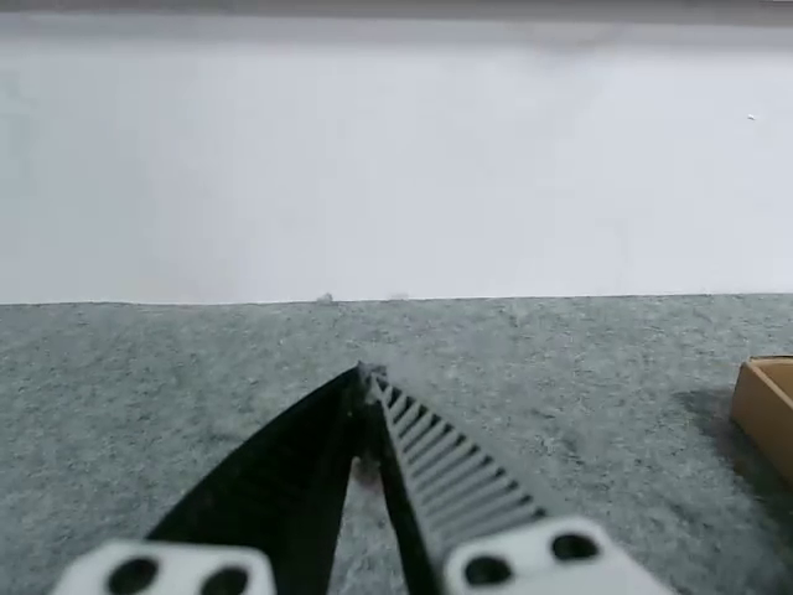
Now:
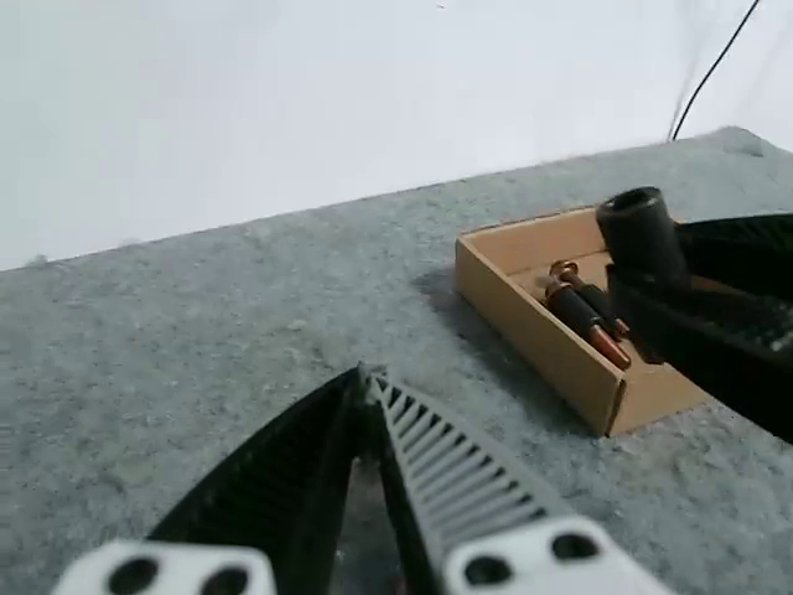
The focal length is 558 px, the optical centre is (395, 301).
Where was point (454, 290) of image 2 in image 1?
[728, 417]
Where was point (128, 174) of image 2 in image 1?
[415, 239]
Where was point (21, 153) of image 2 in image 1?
[340, 210]
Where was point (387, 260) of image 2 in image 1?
[647, 366]
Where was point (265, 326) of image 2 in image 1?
[518, 405]
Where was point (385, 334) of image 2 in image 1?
[646, 445]
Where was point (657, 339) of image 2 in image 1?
moved
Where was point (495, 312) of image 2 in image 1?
[783, 455]
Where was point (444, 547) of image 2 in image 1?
on the gripper
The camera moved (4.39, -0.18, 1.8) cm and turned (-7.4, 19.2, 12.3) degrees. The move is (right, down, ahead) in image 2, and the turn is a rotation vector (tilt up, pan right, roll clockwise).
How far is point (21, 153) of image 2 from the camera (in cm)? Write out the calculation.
In image 1: (340, 210)
Lens distortion: small
With the camera's turn undone = (340, 210) rotated by (7.4, -19.2, -12.3) degrees = (103, 158)
Disparity in x = 103 - 21 = 82 px
Pixels from centre = 103 - 395 = -292 px
Depth = (focal length × move right - pixels from centre × move ahead) / disparity = (558 × 4.39 - (-292) × 1.8) / 82 = (2449.62 - (-525.6)) / 82 = 2975.22 / 82 = 36.3 cm
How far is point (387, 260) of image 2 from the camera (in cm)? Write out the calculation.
In image 1: (647, 366)
Lens distortion: small
With the camera's turn undone = (647, 366) rotated by (7.4, -19.2, -12.3) degrees = (445, 260)
Disparity in x = 445 - 387 = 58 px
Pixels from centre = 445 - 395 = 50 px
Depth = (focal length × move right - pixels from centre × move ahead) / disparity = (558 × 4.39 - 50 × 1.8) / 58 = (2449.62 - 90) / 58 = 2359.62 / 58 = 40.7 cm
